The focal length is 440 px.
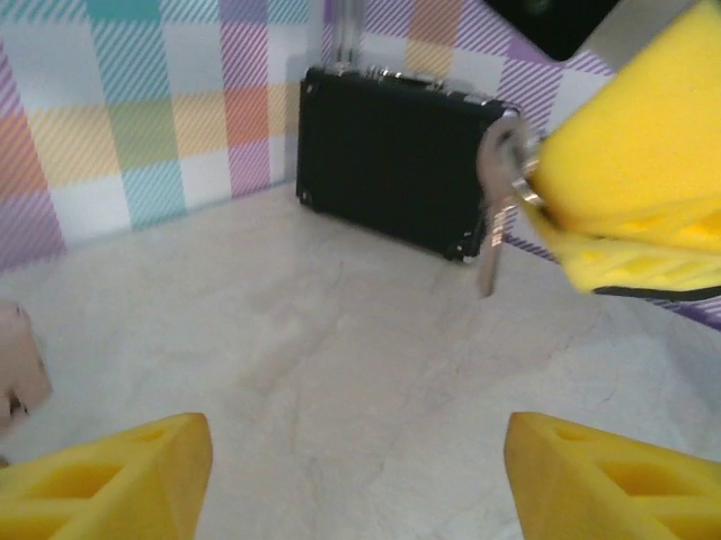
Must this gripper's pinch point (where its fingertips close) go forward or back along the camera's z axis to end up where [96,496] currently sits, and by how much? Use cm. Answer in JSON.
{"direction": "back", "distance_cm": 3.2}

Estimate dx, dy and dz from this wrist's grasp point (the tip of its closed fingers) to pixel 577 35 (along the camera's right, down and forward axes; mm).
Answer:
(69, -109, 44)

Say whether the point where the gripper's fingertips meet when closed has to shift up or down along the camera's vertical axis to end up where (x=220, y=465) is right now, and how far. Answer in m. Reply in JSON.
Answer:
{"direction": "down", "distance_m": 0.113}

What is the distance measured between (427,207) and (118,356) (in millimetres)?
404

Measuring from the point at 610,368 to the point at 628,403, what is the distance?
0.047 m

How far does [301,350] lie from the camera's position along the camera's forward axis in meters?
0.448

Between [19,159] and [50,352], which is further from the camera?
[19,159]

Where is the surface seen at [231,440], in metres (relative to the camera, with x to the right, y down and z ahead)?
(-0.099, 0.136, 0.354)

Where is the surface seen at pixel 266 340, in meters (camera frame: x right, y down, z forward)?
(-0.090, 0.071, 0.454)

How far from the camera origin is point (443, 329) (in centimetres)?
49.9

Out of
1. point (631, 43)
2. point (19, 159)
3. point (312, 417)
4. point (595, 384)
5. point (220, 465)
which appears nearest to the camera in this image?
point (631, 43)

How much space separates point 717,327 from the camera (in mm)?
600

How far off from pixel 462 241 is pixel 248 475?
39.7 centimetres

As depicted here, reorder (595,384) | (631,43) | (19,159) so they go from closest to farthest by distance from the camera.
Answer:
1. (631,43)
2. (595,384)
3. (19,159)

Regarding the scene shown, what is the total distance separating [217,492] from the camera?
317 mm

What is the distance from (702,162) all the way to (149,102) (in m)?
0.637

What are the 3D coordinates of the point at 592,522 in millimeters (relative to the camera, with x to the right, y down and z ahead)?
(34, 36, 62)

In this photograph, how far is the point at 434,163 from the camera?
1.844 ft

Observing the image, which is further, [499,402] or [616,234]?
[499,402]

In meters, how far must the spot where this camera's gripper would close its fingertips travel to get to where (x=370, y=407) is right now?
0.315

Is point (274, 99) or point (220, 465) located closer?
point (220, 465)

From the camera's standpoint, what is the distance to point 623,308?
57.1cm

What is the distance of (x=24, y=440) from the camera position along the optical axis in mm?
335

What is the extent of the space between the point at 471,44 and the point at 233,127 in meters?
0.390

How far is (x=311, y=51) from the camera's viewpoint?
30.08 inches

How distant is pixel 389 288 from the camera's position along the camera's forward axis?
21.89 inches

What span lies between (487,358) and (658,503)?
0.424 metres
